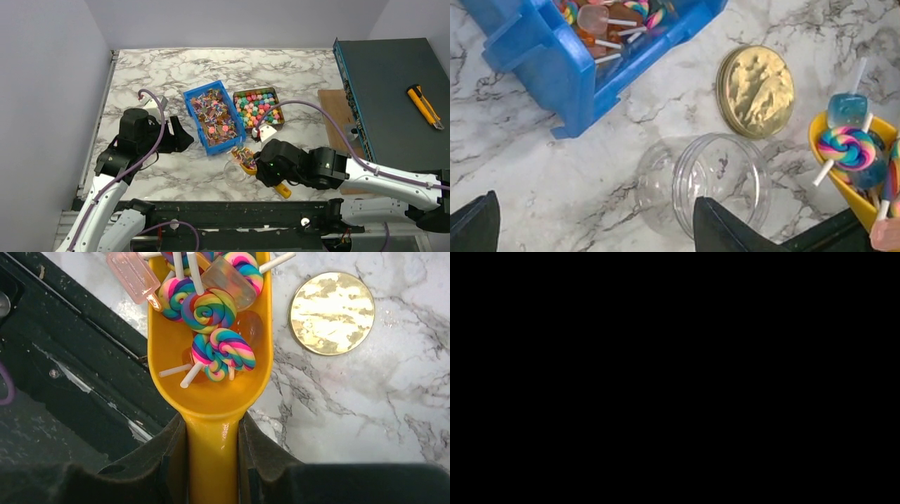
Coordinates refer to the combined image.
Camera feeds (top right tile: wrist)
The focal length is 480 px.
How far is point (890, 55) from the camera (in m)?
0.539
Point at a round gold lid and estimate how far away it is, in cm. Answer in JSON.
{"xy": [758, 90], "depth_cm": 42.3}
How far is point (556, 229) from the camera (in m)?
0.342
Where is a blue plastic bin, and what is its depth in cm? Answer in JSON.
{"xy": [528, 31], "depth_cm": 23.9}
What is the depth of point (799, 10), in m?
0.469
